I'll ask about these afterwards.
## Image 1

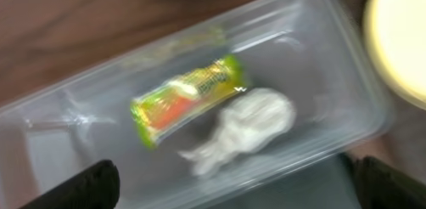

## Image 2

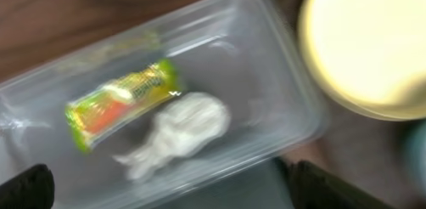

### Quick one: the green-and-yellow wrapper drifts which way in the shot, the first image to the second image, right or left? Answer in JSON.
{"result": "left"}

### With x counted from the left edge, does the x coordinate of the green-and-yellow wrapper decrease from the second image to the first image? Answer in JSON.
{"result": "no"}

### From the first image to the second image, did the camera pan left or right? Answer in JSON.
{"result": "right"}

